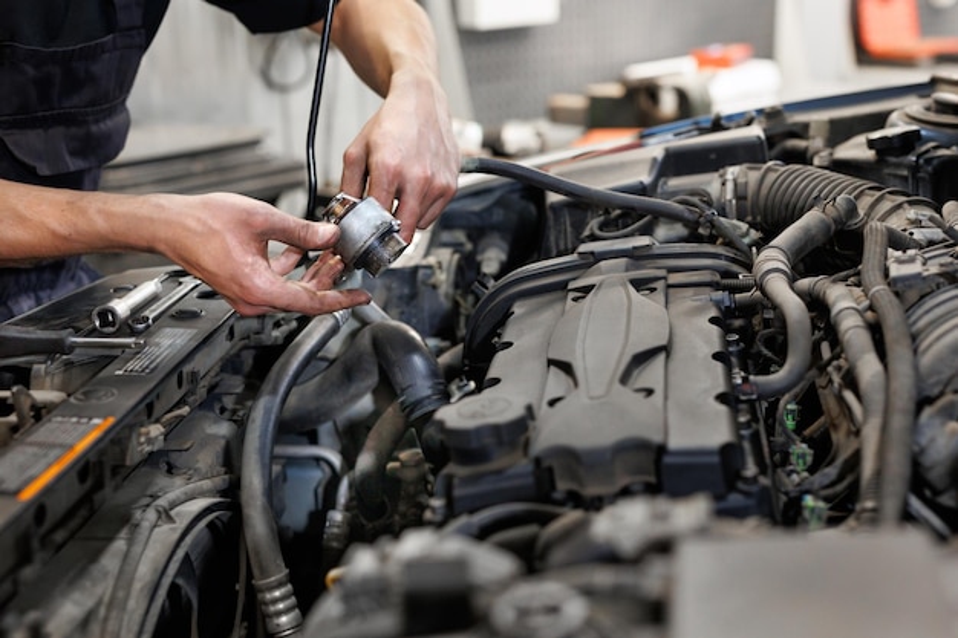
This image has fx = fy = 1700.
How about the coolant hose at (896, 375), does it exceed 1.8cm across? Return a boolean.
True

Determine the physical width of the black plastic engine cover at (603, 387).
33cm.

Report the point-to-point distance between the air intake tube at (807, 192) and the black plastic engine cover at (603, 387).
68cm.

distance camera the air intake tube at (807, 192)
242cm.

